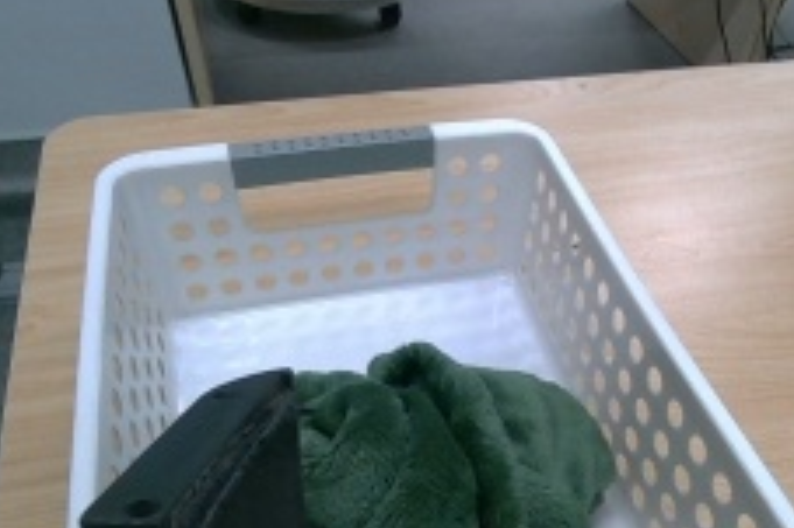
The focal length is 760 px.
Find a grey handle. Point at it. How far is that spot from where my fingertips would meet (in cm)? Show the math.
Where the fingertips would meet: pixel (544, 424), depth ~ 11.4 cm
Grey handle: pixel (379, 152), depth ~ 30.1 cm
Forward = object depth - fingertip depth = 30.1 - 11.4 = 18.7 cm
Right of the fingertips ~ -4.9 cm
Down from the fingertips ~ -9.6 cm
Distance = sqrt(forward**2 + right**2 + down**2) = sqrt(18.7**2 + (-4.9)**2 + (-9.6)**2) = 21.6 cm
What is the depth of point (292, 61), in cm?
160.0
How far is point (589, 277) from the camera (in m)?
0.276
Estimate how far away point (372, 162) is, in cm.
30.3
